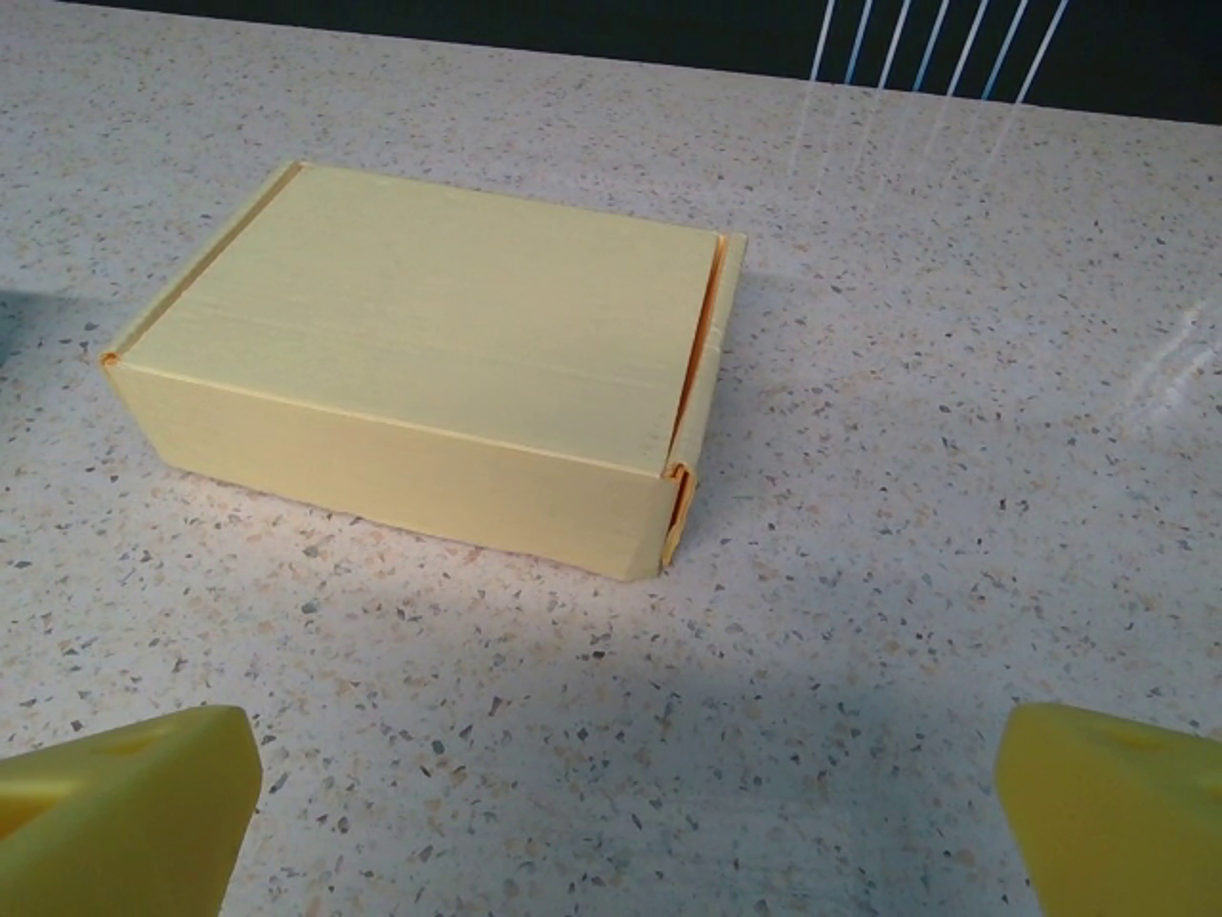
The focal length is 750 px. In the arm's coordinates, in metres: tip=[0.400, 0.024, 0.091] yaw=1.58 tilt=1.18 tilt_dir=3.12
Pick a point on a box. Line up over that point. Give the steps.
Box: at (478, 367)
Going straight down, the gripper lands at: (598, 890)
Gap right in the picture ≈ -0.033 m
Gap up in the picture ≈ 0.108 m
Picture right, in the arm's axes = (cos(yaw), sin(yaw)) = (cos(1.58), sin(1.58)) = (-0.009, 1.000)
Picture up, in the arm's axes = (-sin(yaw), cos(yaw)) = (-1.000, -0.009)
Move = gap right · picture right + gap up · picture up = -0.033 · (-0.009, 1.000) + 0.108 · (-1.000, -0.009) = (-0.108, -0.034) m
New position = tip + move = (0.400, 0.024) + (-0.108, -0.034) = (0.292, -0.010) m
Distance to move = √((-0.108)² + (-0.034)²) = 0.113 m
Lined up to begin with (within 0.02 m)? 0.113 ≥ 0.02, so no
